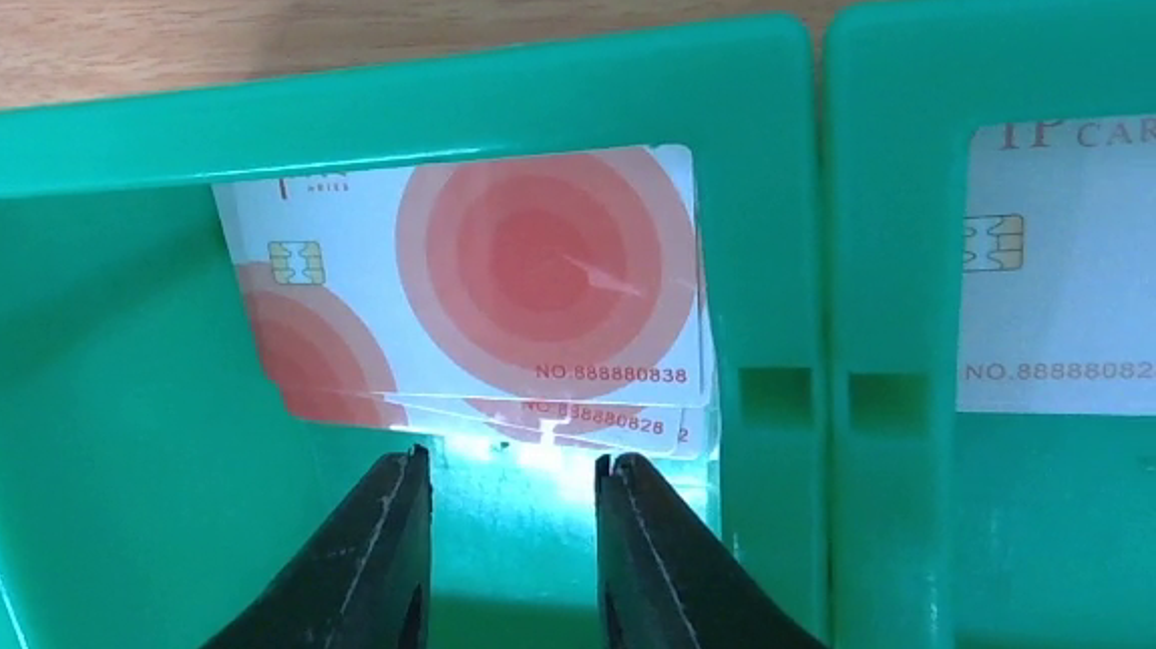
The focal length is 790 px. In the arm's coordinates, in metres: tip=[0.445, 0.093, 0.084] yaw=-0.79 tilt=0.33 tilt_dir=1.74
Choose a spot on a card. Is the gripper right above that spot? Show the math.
Card: pixel (1060, 230)
Spot straight below the gripper: (585, 336)
Offset right in the image ≈ 0.069 m
Offset up in the image ≈ 0.026 m
Image right, in the arm's axes = (cos(yaw), sin(yaw)) = (cos(-0.79), sin(-0.79)) = (0.704, -0.710)
Image up, in the arm's axes = (-sin(yaw), cos(yaw)) = (0.710, 0.704)
Move = offset right × image right + offset up × image up = 0.069 × (0.704, -0.710) + 0.026 × (0.710, 0.704) = (0.067, -0.031) m
New position = tip + move = (0.445, 0.093) + (0.067, -0.031) = (0.512, 0.062) m
Length of the move = √(0.067² + (-0.031)²) = 0.074 m
Lined up (within 0.02 m)? 0.074 ≥ 0.02, so no
